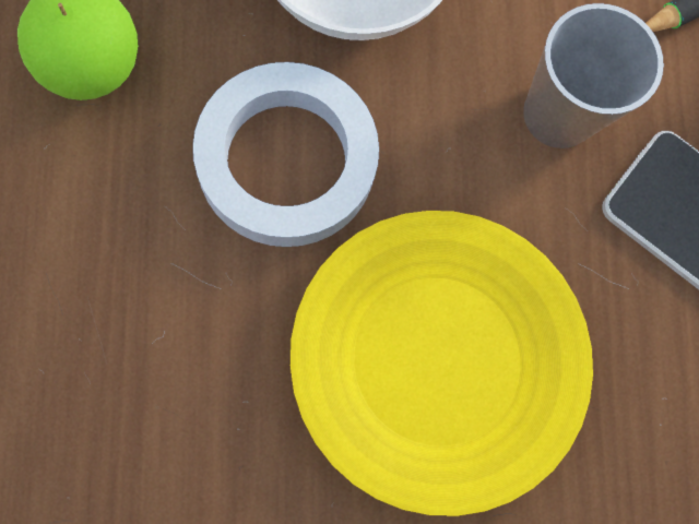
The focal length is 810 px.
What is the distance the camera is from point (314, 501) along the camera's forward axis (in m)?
0.477

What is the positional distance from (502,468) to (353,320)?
0.123m

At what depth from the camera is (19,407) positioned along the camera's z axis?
1.565ft

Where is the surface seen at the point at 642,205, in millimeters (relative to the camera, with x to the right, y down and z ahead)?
(188, -36, 526)

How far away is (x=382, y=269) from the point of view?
502 millimetres

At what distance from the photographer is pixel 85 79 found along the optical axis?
47.8 centimetres

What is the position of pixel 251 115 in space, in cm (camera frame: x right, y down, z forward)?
(-6.3, -9.5, 52.7)

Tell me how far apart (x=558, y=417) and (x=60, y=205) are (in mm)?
331

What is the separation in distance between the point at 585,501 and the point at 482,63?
11.33 inches

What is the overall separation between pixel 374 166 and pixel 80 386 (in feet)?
0.726

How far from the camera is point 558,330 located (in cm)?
49.7

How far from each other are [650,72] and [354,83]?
0.600 ft

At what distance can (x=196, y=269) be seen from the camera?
0.504 m

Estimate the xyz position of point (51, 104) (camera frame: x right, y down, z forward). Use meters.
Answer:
(-0.192, -0.102, 0.521)

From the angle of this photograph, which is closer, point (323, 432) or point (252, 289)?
point (323, 432)

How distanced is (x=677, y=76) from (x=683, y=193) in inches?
3.42

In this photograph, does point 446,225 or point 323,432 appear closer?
point 323,432

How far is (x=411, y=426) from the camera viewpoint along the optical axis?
487mm

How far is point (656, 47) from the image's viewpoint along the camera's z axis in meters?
0.471

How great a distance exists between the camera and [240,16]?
545 millimetres
